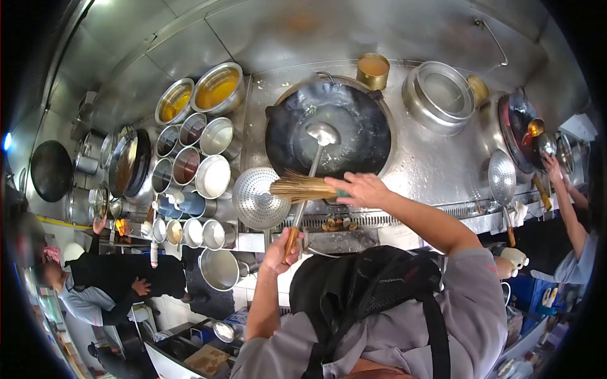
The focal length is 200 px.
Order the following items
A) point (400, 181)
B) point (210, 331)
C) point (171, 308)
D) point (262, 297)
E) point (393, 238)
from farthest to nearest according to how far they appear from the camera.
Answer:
point (171, 308) → point (210, 331) → point (400, 181) → point (393, 238) → point (262, 297)

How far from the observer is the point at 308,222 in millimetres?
784

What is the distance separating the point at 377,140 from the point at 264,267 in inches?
21.79

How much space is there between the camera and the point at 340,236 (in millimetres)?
682

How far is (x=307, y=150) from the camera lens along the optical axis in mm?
726

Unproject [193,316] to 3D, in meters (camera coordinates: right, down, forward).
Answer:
(-1.138, 1.349, 1.434)

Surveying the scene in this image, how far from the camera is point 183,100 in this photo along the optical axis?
0.86 m

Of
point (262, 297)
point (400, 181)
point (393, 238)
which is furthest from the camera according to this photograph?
point (400, 181)

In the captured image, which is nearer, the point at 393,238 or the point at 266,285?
the point at 266,285

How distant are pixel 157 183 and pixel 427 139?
1.33 meters

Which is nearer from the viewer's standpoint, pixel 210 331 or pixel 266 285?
pixel 266 285

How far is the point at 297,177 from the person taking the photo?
0.57 m

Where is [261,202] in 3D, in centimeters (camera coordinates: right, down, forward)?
(-17.3, 7.1, 77.6)

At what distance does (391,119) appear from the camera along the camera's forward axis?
2.247ft

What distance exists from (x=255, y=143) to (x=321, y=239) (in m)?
0.53

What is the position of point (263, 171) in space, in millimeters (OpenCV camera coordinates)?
(-157, -52, 746)

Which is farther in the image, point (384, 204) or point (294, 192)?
point (294, 192)

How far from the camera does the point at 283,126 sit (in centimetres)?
68.6

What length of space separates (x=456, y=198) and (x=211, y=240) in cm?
107.3

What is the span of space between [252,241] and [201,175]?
35.5 centimetres

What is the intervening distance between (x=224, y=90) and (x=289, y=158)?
52.0 centimetres

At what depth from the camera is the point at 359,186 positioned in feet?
1.54

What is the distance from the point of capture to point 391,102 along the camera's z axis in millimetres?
792
